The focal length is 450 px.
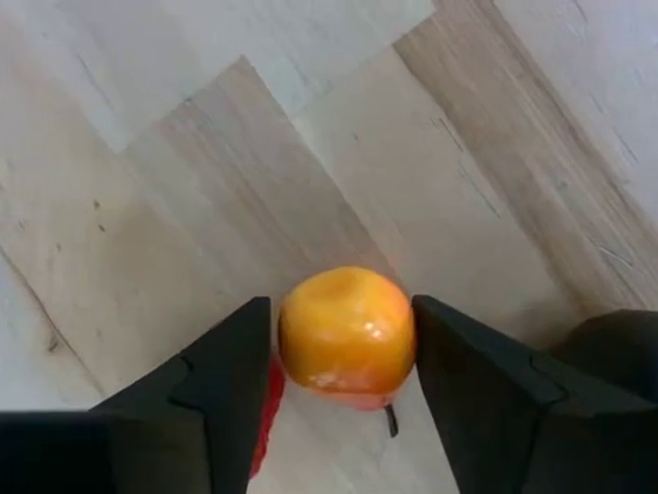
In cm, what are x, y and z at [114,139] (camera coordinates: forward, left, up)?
(11.5, 5.7, 2.8)

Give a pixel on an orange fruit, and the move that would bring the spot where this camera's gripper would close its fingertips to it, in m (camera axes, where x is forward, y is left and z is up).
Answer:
(346, 331), offset (-0.015, 0.002, 0.000)

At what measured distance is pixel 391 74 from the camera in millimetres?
108

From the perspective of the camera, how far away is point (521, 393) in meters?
0.064

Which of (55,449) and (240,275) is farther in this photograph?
(240,275)

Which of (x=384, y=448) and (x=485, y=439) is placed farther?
(x=384, y=448)

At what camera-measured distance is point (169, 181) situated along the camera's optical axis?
116mm

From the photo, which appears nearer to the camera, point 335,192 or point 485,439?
point 485,439

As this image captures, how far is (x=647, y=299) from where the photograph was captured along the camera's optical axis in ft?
0.370

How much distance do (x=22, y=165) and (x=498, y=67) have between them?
0.126 m

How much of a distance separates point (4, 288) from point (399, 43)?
12.7 centimetres

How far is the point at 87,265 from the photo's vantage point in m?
0.120

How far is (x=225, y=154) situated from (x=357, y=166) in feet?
0.111

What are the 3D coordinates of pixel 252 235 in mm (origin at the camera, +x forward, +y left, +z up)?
(116, 20, 3)

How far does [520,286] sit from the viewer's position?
11.4 centimetres

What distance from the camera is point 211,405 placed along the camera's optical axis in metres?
0.060

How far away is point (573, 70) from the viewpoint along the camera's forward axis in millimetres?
106

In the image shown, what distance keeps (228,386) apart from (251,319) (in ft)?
0.078
